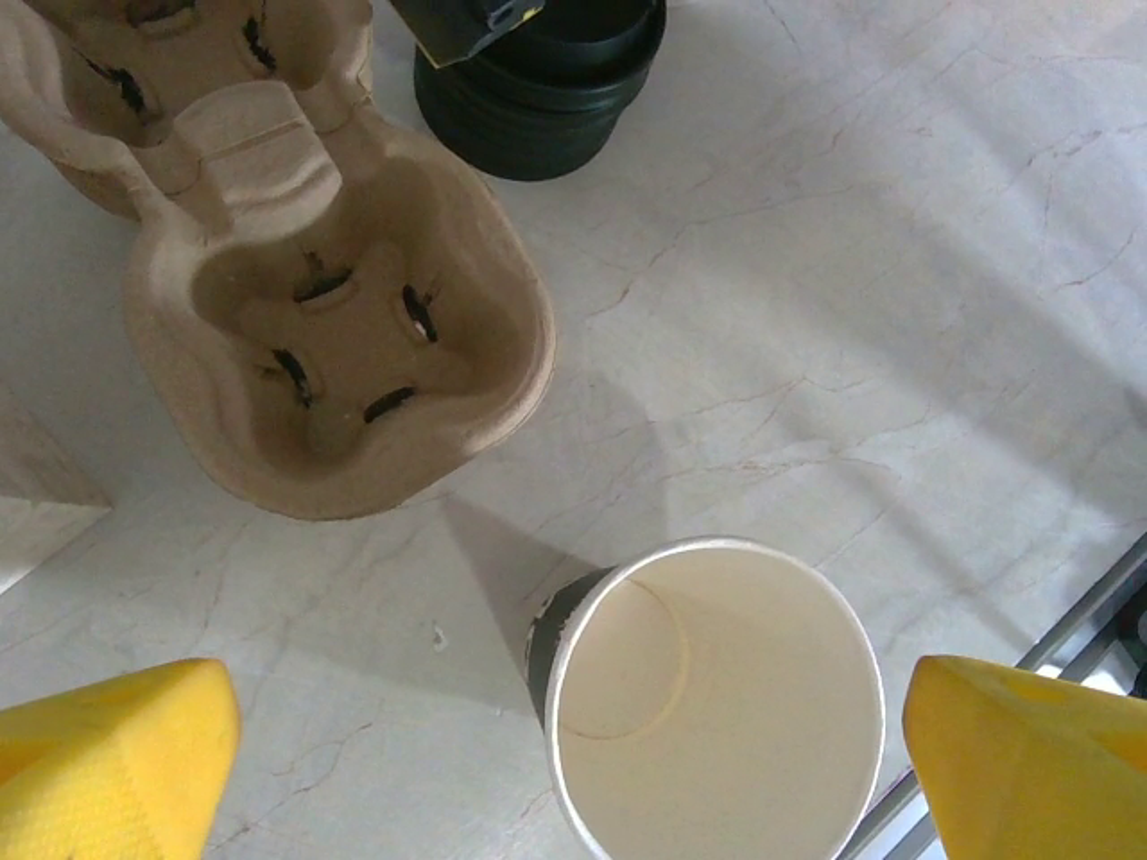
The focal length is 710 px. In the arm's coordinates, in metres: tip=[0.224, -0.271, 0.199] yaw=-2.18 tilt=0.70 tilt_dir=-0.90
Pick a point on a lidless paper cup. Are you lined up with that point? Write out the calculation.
Lidless paper cup: at (712, 697)
Going straight down, the gripper lands at: (453, 626)
Gap right in the picture ≈ 0.090 m
Gap up in the picture ≈ -0.025 m
Picture right, in the arm's axes = (cos(yaw), sin(yaw)) = (cos(-2.18), sin(-2.18)) = (-0.572, -0.820)
Picture up, in the arm's axes = (-sin(yaw), cos(yaw)) = (0.820, -0.572)
Move = gap right * picture right + gap up * picture up = 0.090 * (-0.572, -0.820) + (-0.025) * (0.820, -0.572) = (-0.072, -0.059) m
Target = tip + move = (0.224, -0.271) + (-0.072, -0.059) = (0.152, -0.330) m
Distance to move = sqrt((-0.072)^2 + (-0.059)^2) = 0.093 m
Lined up (within 0.02 m)? 0.093 >= 0.02, so no
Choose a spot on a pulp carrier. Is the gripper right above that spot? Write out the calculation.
Pulp carrier: at (341, 341)
Going straight down, the gripper lands at: (453, 626)
Gap right in the picture ≈ -0.044 m
Gap up in the picture ≈ 0.096 m
Picture right, in the arm's axes = (cos(yaw), sin(yaw)) = (cos(-2.18), sin(-2.18)) = (-0.572, -0.820)
Picture up, in the arm's axes = (-sin(yaw), cos(yaw)) = (0.820, -0.572)
Move = gap right * picture right + gap up * picture up = -0.044 * (-0.572, -0.820) + 0.096 * (0.820, -0.572) = (0.104, -0.019) m
Target = tip + move = (0.224, -0.271) + (0.104, -0.019) = (0.328, -0.290) m
Distance to move = sqrt(0.104^2 + (-0.019)^2) = 0.106 m
Lined up (within 0.02 m)? 0.106 >= 0.02, so no
